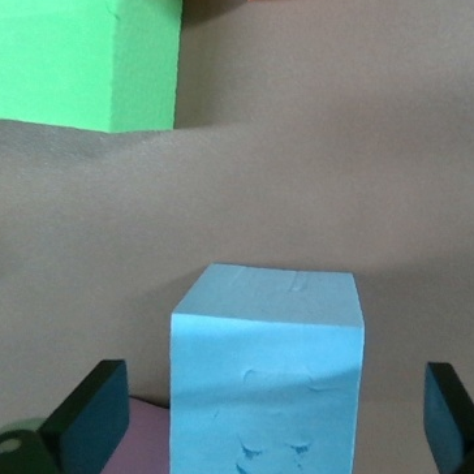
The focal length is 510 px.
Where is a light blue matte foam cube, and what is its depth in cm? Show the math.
Position in the image: (267, 343)
Edge pixels: (171, 373), (358, 386)
Size in pixels = sqrt((358 - 171)^2 + (386 - 373)^2) = 187 px
True size ≈ 5.9 cm
Distance from the camera = focal length * true size / size in pixels = 510 * 5.9 / 187 = 16.1 cm
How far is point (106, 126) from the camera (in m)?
0.150
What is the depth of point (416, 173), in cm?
20.8
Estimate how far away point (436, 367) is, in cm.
13.7
